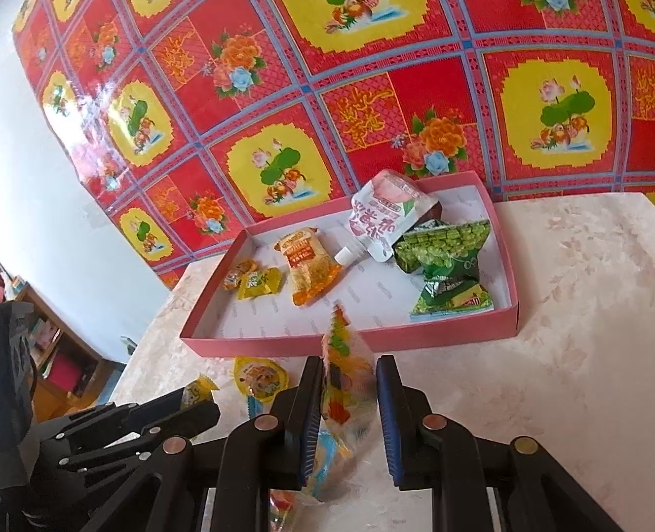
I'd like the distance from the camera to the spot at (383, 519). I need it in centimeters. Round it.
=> Around 11 centimeters.
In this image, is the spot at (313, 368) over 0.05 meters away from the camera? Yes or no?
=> yes
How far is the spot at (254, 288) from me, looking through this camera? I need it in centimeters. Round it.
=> Its depth is about 29 centimeters.
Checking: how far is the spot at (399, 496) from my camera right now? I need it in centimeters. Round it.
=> 12 centimeters, roughly.
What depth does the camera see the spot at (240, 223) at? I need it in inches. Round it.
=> Roughly 15 inches from the viewpoint.
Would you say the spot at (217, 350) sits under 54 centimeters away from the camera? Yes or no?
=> yes
